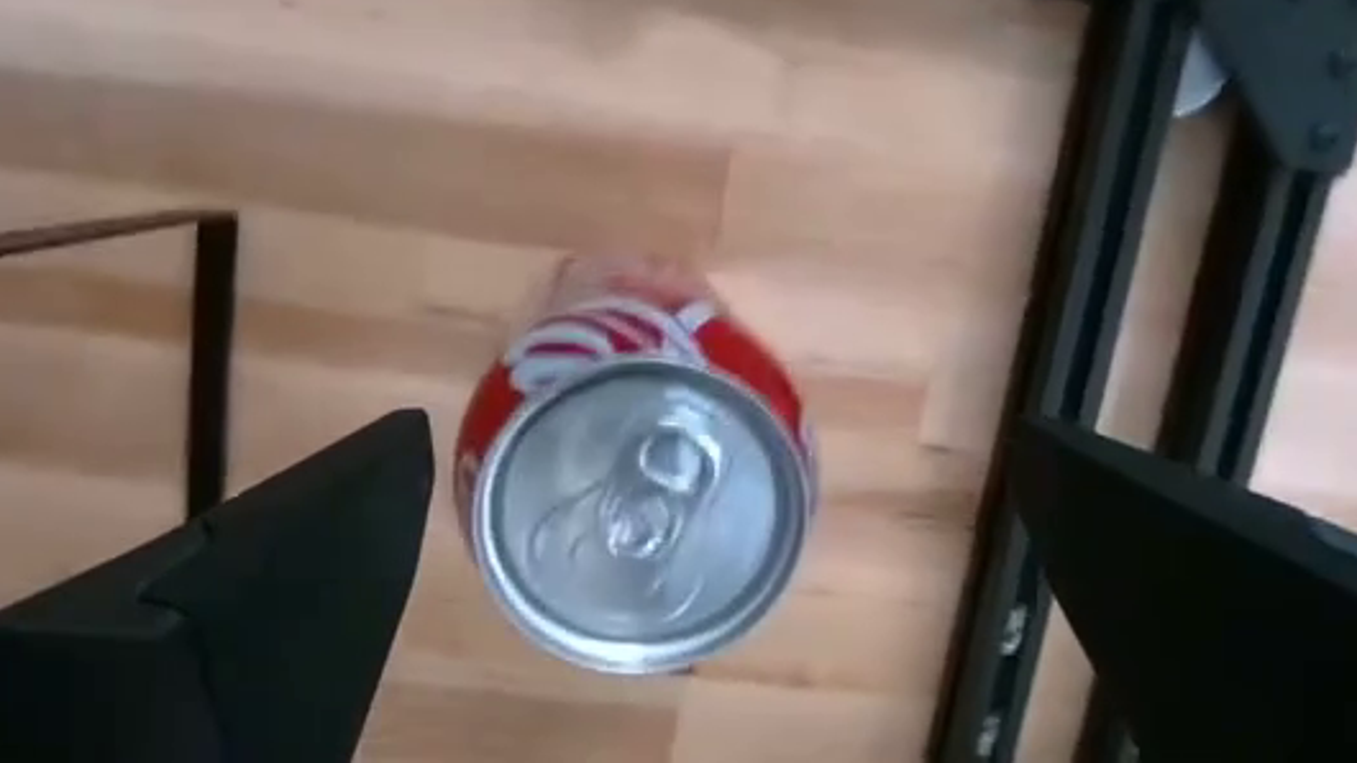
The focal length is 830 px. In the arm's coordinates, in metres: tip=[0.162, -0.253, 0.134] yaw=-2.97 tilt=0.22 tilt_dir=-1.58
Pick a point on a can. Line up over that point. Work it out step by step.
Can: at (633, 457)
Going straight down, the gripper lands at: (714, 379)
Offset right in the picture ≈ -0.015 m
Offset up in the picture ≈ -0.014 m
Picture right, in the arm's axes = (cos(yaw), sin(yaw)) = (cos(-2.97), sin(-2.97)) = (-0.985, -0.171)
Picture up, in the arm's axes = (-sin(yaw), cos(yaw)) = (0.171, -0.985)
Move = offset right × picture right + offset up × picture up = -0.015 × (-0.985, -0.171) + (-0.014) × (0.171, -0.985) = (0.012, 0.016) m
Goal = tip + move = (0.162, -0.253) + (0.012, 0.016) = (0.174, -0.237) m
Length of the move = √(0.012² + 0.016²) = 0.02000 m
Lined up before the move (within 0.02 m)? 0.02000 ≥ 0.02, so no
